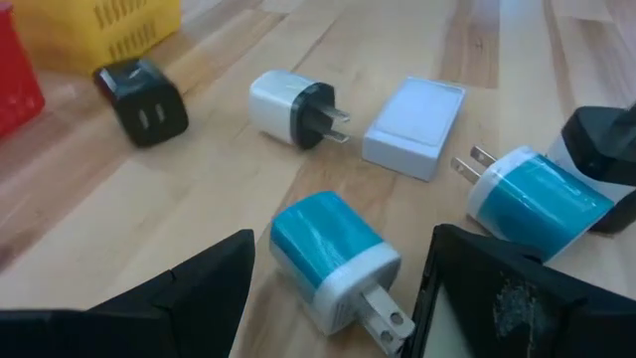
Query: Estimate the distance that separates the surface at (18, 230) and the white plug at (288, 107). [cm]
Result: ~13.4 cm.
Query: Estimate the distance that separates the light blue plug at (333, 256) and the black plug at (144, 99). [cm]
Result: ~12.9 cm.
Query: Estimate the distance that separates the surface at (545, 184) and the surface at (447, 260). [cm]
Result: ~5.4 cm.
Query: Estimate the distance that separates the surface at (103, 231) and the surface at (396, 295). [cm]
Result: ~12.9 cm.
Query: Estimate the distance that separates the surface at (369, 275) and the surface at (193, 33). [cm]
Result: ~27.0 cm.
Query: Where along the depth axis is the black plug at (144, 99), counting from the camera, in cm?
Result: ~16.2 cm.
